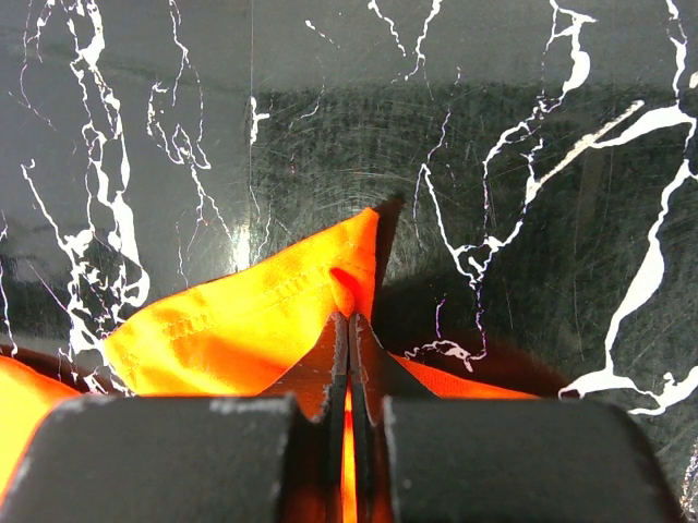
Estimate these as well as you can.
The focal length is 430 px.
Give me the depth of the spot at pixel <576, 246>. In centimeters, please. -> 12.2 centimeters or so.
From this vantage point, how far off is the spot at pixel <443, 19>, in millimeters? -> I'd estimate 121 millimeters.
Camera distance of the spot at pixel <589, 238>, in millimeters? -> Around 120 millimeters.
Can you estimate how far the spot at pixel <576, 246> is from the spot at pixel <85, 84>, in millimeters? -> Somewhere around 197 millimeters.
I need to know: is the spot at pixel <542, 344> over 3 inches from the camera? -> yes
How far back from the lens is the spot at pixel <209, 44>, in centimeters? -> I'd say 15.0 centimeters.
